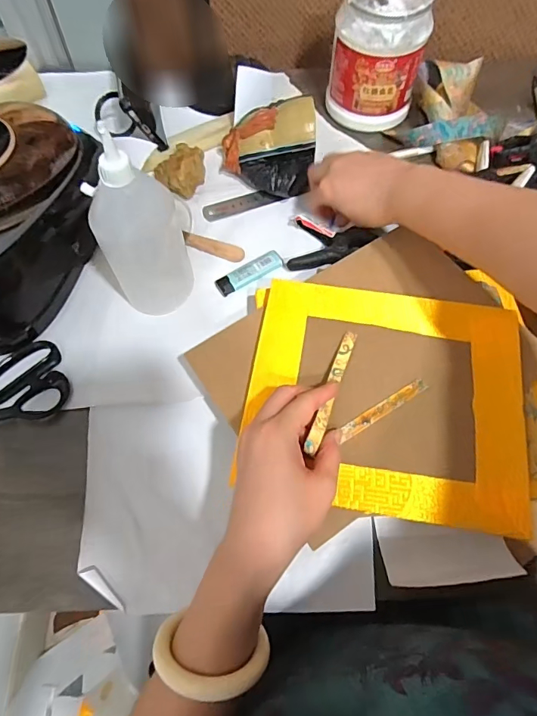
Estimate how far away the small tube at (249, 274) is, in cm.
49.1
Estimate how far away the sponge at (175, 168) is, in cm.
54.1
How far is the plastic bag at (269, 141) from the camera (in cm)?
52.1
